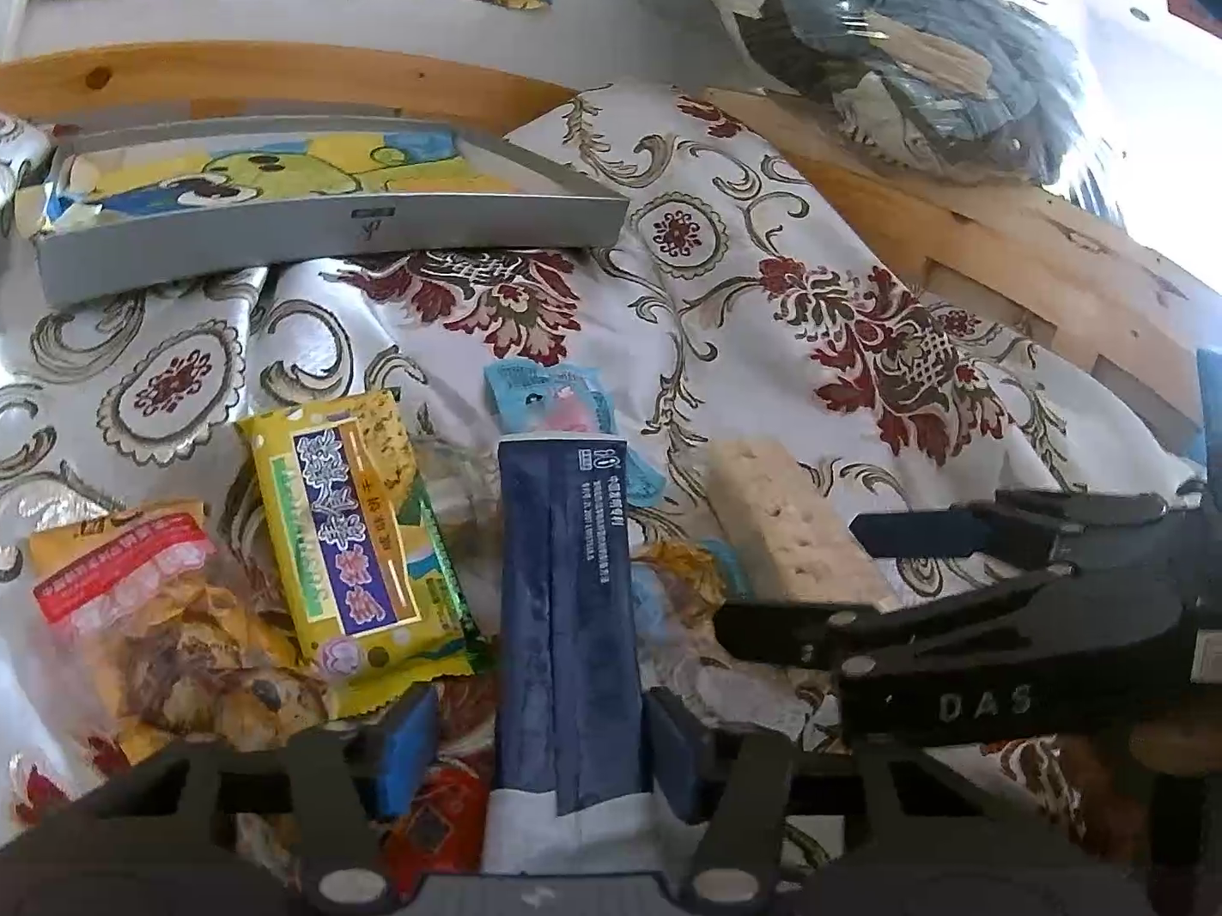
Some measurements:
Question: Does the long dark blue packet near (x=570, y=676) measure narrower than 0.06 meters?
(a) Yes
(b) No
Answer: a

Question: Which direction, right or left, gets the yellow packet near (x=374, y=599) over to the long dark blue packet near (x=570, y=676)?
(a) right
(b) left
Answer: a

Question: To sit in the horizontal centre of the image, should the red label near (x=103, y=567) move right or left?
(a) left
(b) right
Answer: b

